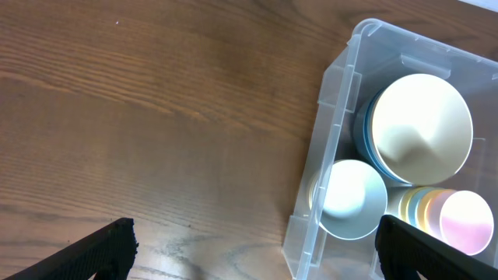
[INFO] the container near (x=387, y=53) in-plane gripper correction: 0.214 meters to the right, then 0.023 meters up
